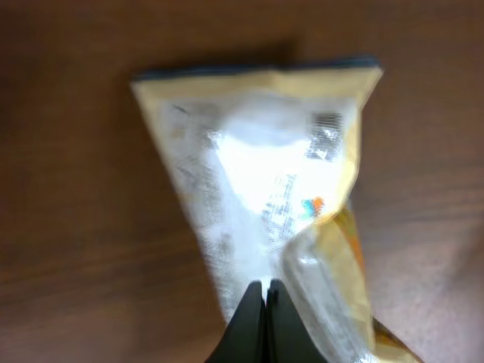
Does pointing the jaws straight at the packet require an upward or a downward shift in the gripper camera image?

up

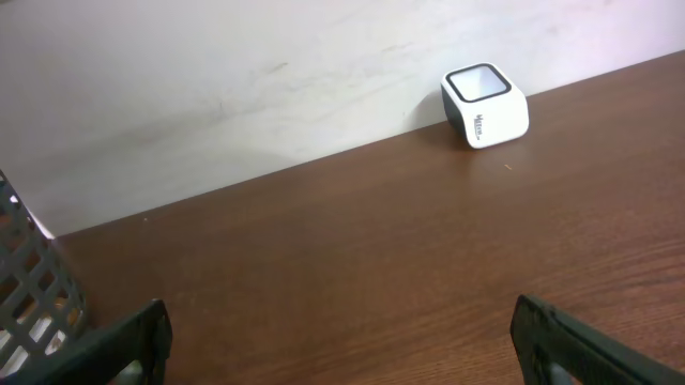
Does pointing the jaws straight at the grey slotted basket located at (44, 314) require an upward or a downward shift in the gripper camera image?

down

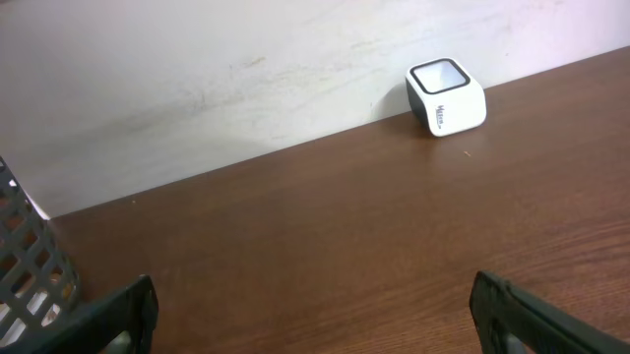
Does pointing the jaws straight at the grey slotted basket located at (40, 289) require an upward or a downward shift in the gripper camera image?

down

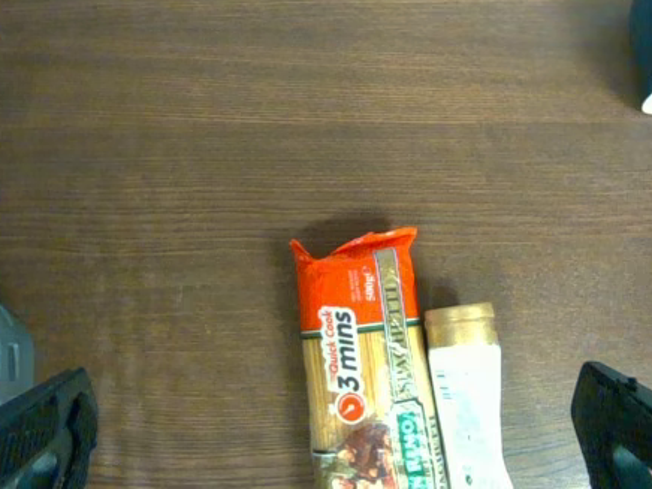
Does pointing the jaws straight at the orange pasta packet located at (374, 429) require an upward or a downward shift in the gripper camera image?

down

